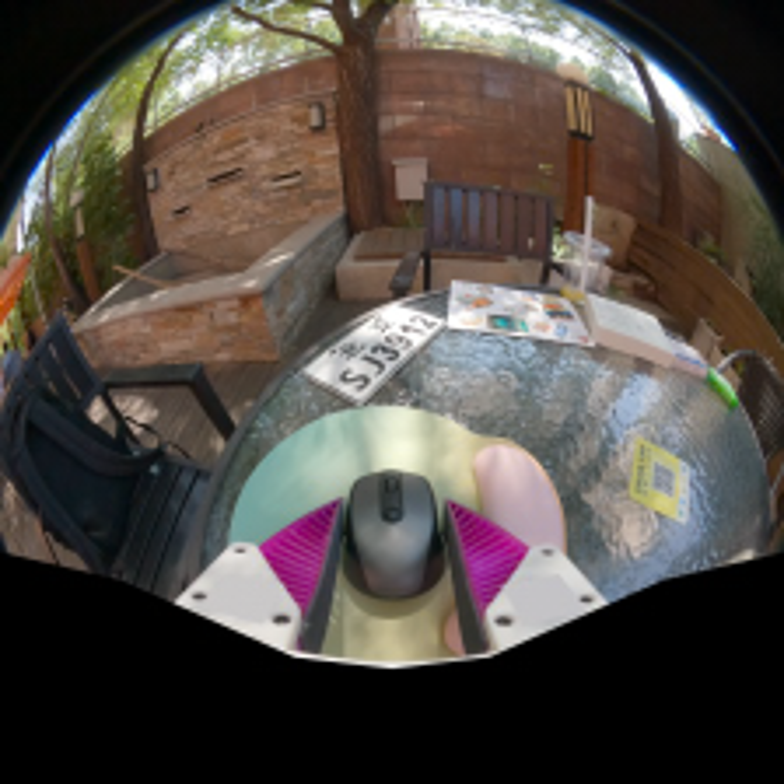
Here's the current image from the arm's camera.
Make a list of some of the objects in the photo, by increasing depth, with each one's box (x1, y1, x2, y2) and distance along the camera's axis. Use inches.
round mouse pad: [228, 406, 511, 662]; 9.5 in
white book: [584, 294, 676, 368]; 13.5 in
clear plastic cup: [560, 231, 612, 294]; 15.0 in
colorful magazine: [448, 280, 595, 346]; 16.9 in
brown wooden chair: [388, 182, 560, 298]; 37.1 in

